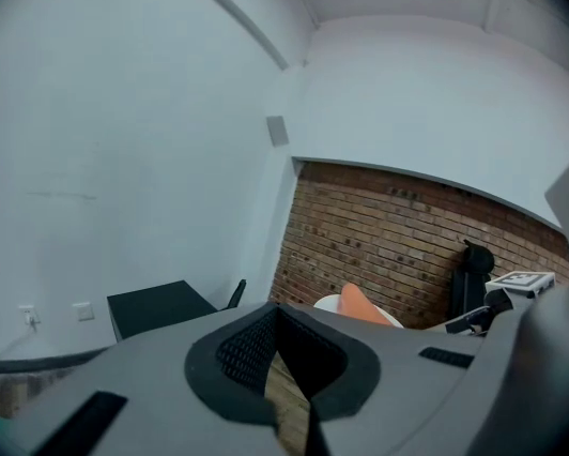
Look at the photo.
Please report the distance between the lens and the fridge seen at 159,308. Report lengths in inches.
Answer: 20.5 inches
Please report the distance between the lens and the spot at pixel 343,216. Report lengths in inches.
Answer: 42.0 inches
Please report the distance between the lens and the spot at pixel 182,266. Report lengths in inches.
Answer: 29.9 inches
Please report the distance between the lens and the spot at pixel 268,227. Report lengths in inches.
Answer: 43.3 inches
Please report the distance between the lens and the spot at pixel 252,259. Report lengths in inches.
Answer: 45.2 inches
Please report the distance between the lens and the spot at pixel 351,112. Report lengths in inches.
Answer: 34.4 inches
